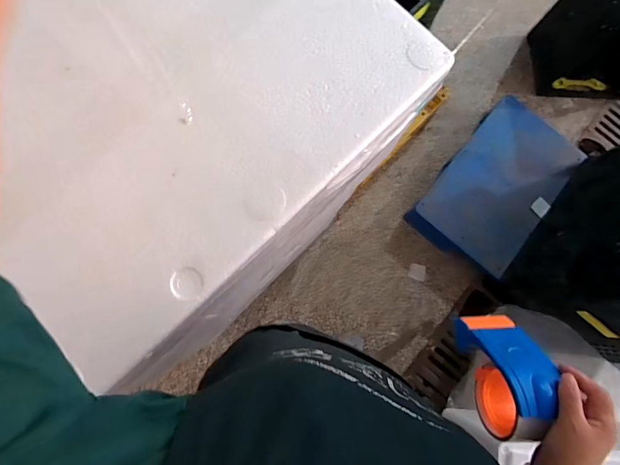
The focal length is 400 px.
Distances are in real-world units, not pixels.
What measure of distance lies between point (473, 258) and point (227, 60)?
1200mm

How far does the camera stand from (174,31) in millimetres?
430

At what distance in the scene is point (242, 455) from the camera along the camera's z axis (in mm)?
211

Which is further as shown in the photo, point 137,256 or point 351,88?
point 351,88

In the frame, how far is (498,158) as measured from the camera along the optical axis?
1409mm

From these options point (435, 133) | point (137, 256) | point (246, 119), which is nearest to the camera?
point (137, 256)

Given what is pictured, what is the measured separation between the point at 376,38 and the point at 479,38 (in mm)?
1417

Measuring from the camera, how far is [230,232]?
15.45 inches

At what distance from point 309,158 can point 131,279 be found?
8.27 inches

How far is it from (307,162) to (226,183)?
0.281 ft

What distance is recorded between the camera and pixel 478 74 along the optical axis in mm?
1625

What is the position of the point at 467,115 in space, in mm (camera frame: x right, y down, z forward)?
(594, -440, 1502)

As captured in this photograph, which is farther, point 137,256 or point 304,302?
point 304,302

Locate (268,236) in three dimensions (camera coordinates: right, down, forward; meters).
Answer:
(-0.041, 0.004, 0.399)

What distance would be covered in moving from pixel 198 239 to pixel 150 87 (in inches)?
6.59

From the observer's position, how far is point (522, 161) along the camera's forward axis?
1393 millimetres

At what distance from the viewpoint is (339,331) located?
1378mm

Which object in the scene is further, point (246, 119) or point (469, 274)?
point (469, 274)

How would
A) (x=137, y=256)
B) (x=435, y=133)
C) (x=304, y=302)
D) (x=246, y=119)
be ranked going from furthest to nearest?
(x=435, y=133) > (x=304, y=302) > (x=246, y=119) > (x=137, y=256)

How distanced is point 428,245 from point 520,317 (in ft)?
1.373

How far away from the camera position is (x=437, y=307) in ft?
4.544

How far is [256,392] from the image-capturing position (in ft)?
0.883

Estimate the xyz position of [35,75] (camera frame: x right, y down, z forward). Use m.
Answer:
(-0.265, -0.152, 0.383)
